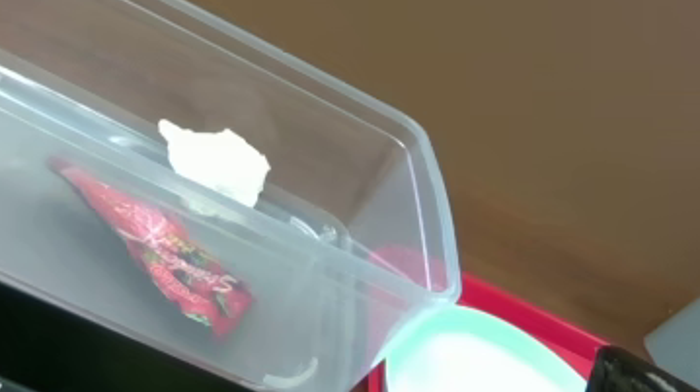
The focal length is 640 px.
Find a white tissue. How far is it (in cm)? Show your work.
Pixel: (215, 160)
Edges: (161, 132), (264, 179)
Span in the image = sqrt((264 - 161)^2 + (179 - 132)^2) = 113 px
Physical span: about 6.8 cm
Distance from the camera = focal length * physical span / span in the image = 640 * 6.8 / 113 = 38.5 cm
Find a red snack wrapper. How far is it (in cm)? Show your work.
Pixel: (197, 287)
Edges: (76, 166), (238, 323)
Span in the image = sqrt((238 - 76)^2 + (323 - 166)^2) = 226 px
Physical span: about 10.0 cm
Distance from the camera = focal length * physical span / span in the image = 640 * 10.0 / 226 = 28.3 cm
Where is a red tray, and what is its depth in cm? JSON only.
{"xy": [576, 346], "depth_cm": 47.8}
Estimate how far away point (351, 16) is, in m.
0.589
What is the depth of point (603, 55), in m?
0.591
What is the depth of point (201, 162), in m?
0.374
